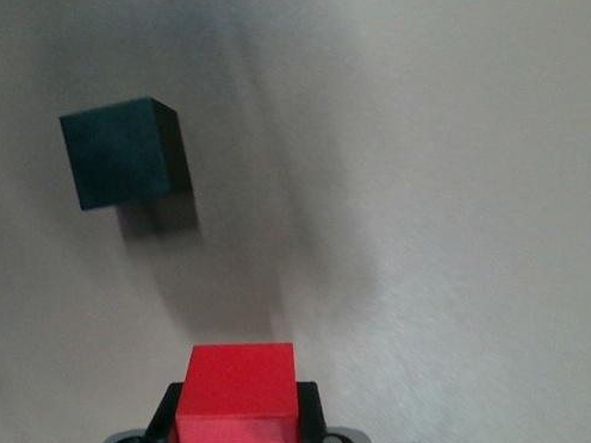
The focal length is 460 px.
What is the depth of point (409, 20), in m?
0.181
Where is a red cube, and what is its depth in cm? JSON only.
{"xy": [242, 423], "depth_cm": 12.6}
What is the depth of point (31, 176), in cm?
20.0
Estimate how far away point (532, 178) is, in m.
0.185
